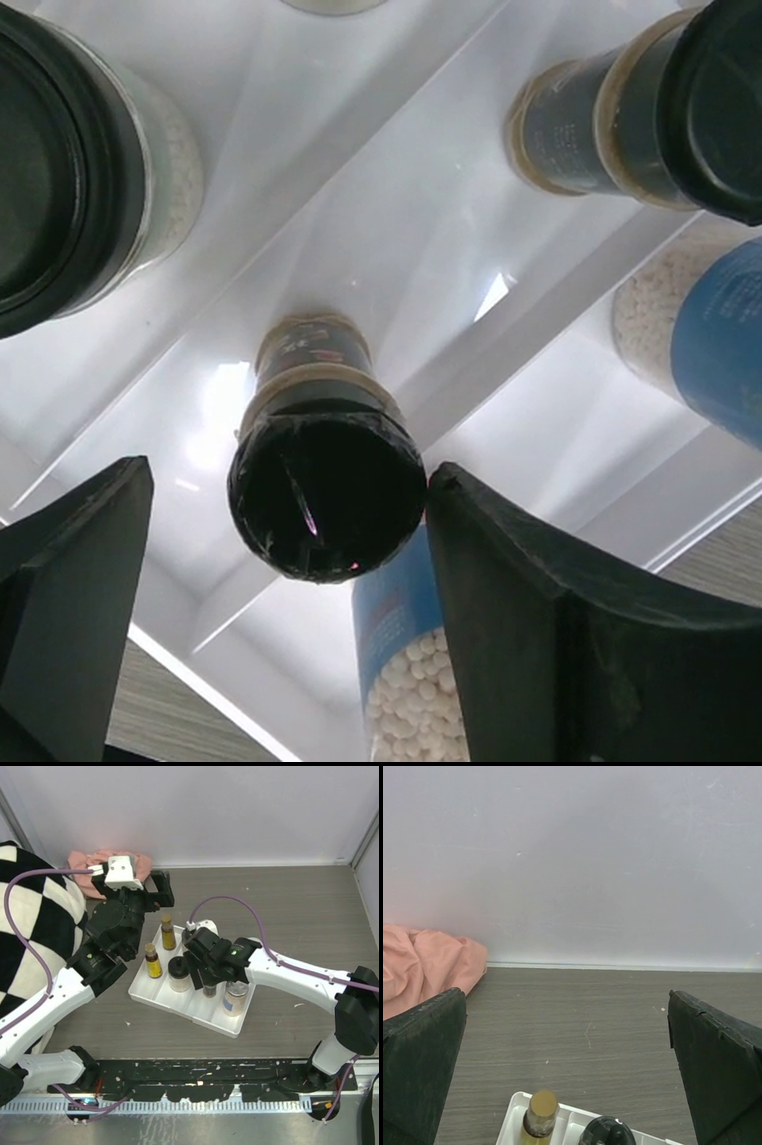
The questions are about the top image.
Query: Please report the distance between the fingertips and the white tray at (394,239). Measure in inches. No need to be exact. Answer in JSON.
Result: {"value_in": 4}
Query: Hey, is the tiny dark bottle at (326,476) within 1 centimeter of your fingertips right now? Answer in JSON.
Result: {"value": false}
